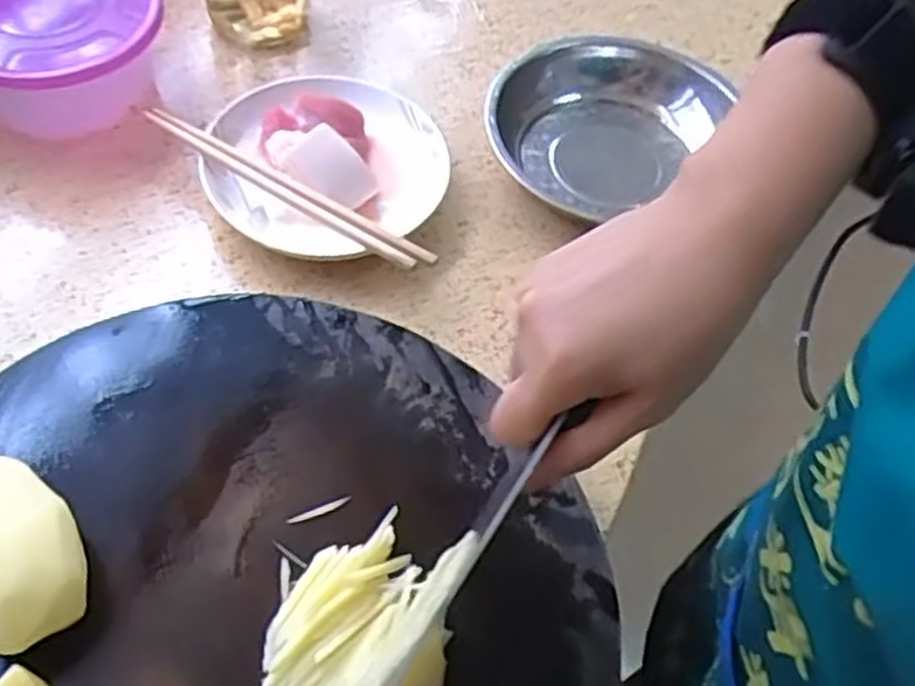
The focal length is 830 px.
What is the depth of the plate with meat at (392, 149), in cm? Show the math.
Edges: (197, 168), (452, 168)
Actual size ≈ 18.3 cm
Size in pixels = 452 − 197 = 255 px
Depth = focal length × actual size / size in pixels = 830 × 18.3 / 255 = 59.6 cm
